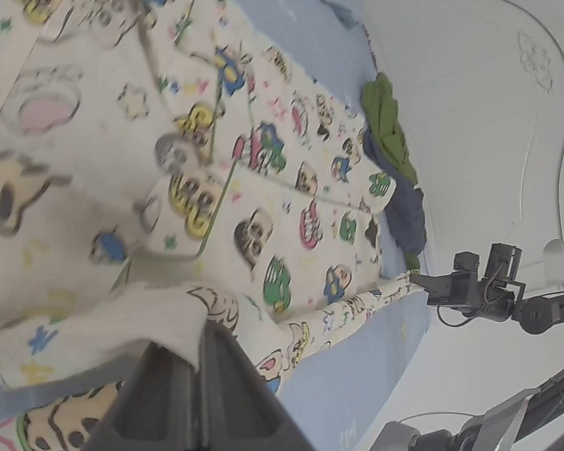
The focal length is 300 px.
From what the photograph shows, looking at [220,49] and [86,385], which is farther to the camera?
[220,49]

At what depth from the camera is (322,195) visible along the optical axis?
375 mm

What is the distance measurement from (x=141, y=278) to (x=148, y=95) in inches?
4.44

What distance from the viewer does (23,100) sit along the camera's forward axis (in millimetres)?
98

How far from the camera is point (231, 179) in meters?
0.218

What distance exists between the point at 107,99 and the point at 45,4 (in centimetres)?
7.1

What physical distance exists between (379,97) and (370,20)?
2.376ft

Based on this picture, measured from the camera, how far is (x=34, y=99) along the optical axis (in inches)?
4.03

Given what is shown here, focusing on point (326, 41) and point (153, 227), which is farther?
point (326, 41)

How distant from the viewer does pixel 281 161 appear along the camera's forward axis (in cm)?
30.2

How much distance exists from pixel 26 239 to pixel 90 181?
46mm

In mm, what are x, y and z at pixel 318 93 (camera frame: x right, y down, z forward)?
(63, -198, 445)

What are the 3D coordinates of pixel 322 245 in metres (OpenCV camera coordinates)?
(0.046, 0.023, 0.354)

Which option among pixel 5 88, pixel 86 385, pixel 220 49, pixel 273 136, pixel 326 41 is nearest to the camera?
pixel 5 88

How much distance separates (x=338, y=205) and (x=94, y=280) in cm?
33.2

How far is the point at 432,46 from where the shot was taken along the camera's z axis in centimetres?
99.9

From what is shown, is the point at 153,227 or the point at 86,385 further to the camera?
the point at 153,227

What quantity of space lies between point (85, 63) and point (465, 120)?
1140mm

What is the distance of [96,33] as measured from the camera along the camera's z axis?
132 mm

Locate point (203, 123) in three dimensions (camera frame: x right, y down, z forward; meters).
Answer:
(-0.051, -0.069, 0.192)

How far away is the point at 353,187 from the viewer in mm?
476

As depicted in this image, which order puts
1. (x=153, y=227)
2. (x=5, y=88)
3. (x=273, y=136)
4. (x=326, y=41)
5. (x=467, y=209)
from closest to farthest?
1. (x=5, y=88)
2. (x=153, y=227)
3. (x=273, y=136)
4. (x=326, y=41)
5. (x=467, y=209)

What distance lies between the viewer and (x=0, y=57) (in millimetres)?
87
